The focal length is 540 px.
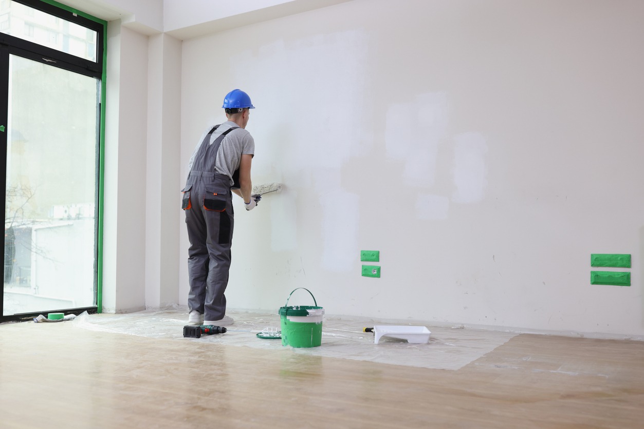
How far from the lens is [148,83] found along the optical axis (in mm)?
4684

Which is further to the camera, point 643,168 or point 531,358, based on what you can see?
point 643,168

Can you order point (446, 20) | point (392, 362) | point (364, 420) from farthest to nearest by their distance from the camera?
point (446, 20) > point (392, 362) > point (364, 420)

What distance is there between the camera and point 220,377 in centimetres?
208

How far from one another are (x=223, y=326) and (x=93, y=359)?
1094mm

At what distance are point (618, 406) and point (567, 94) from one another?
2.10m

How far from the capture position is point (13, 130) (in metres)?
3.77

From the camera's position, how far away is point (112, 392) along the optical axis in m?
1.86

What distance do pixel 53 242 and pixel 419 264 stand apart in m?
2.67

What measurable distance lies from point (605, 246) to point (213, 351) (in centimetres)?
224

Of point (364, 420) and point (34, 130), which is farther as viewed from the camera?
point (34, 130)

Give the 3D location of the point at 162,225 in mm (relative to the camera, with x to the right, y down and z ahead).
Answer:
(-1334, 88, 4527)

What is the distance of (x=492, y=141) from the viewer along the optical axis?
3408mm

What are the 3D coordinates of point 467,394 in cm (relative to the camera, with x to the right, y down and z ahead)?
(49, 60, 181)

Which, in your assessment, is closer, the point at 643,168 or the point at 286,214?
the point at 643,168

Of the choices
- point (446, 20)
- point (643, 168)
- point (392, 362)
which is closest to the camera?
point (392, 362)

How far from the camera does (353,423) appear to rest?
59.6 inches

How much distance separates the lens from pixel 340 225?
391 cm

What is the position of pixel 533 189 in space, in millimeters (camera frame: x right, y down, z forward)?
(1279, -151, 3285)

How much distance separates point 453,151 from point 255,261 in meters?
1.76

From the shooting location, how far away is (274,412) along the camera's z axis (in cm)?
161

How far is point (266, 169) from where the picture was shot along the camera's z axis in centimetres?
426

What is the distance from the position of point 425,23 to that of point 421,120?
662 millimetres
